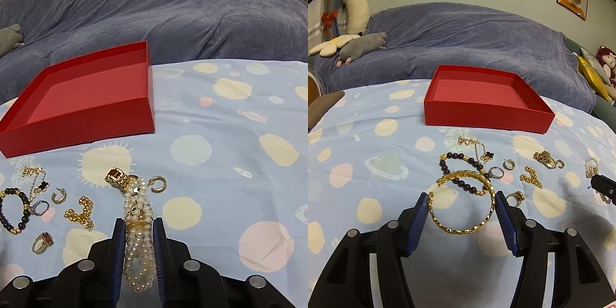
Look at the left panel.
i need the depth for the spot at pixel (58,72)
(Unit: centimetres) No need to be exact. 43 centimetres.
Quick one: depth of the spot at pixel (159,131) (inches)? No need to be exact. 10 inches.
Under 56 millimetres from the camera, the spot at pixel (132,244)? No.
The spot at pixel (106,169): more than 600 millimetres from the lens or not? No.
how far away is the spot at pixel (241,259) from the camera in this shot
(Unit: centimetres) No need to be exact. 14 centimetres.
